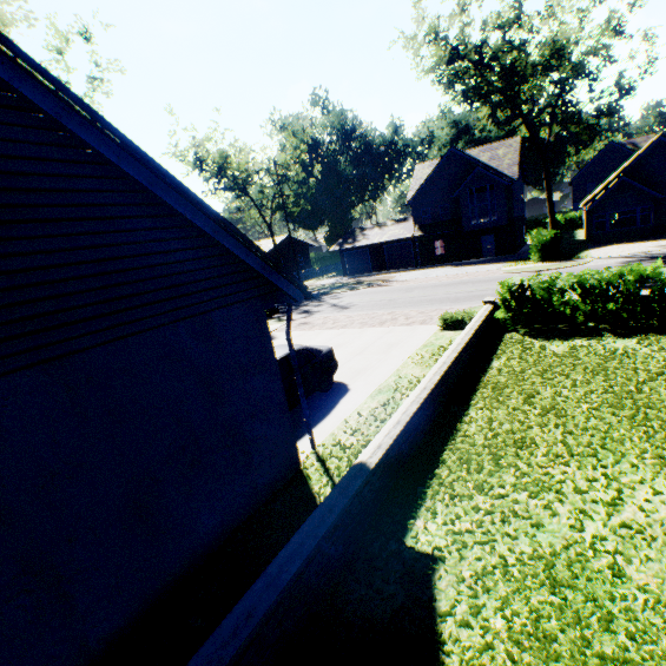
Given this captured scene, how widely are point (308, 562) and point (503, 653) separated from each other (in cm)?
218

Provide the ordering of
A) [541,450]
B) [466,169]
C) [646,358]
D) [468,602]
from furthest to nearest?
[466,169] > [646,358] > [541,450] > [468,602]

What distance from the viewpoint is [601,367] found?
922cm

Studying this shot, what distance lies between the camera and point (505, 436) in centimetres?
714

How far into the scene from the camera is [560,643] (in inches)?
141

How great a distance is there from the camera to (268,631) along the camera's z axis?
3.84 metres

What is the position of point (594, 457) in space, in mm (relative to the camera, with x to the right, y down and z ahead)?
(4349, 2079, 6080)

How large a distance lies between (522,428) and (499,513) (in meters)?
2.38

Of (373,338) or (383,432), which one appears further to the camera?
(373,338)

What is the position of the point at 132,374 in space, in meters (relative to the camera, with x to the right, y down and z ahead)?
(-2.54, 0.53, 4.89)

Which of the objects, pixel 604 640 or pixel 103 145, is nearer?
pixel 604 640

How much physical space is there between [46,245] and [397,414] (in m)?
5.79

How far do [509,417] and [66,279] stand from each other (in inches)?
311

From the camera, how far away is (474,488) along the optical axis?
19.3 ft

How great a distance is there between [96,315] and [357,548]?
4.58m

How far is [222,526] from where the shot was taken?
19.5 ft

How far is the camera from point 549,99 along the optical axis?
6639 cm

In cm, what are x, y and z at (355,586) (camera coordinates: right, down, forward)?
(29, 320, 471)

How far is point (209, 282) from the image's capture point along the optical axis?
592cm

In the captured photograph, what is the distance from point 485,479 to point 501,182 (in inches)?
1404

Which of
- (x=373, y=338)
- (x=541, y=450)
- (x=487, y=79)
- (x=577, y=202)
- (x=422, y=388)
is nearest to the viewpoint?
(x=541, y=450)

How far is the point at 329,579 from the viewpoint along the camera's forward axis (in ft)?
15.6

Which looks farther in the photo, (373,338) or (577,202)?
(577,202)
